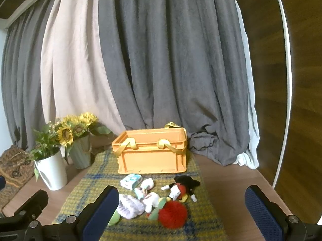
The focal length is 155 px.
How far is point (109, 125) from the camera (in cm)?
77.0
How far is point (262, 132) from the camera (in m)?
0.560
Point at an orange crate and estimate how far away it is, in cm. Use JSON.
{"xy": [152, 154], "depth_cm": 58.0}
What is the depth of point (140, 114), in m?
0.735
